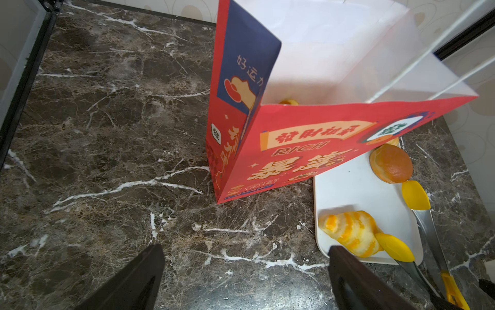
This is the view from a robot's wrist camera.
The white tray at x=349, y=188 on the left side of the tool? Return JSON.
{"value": false}
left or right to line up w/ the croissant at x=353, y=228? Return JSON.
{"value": "right"}
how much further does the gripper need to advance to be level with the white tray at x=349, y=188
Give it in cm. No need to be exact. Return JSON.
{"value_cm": 27}
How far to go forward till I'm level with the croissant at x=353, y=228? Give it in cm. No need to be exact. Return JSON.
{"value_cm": 18}
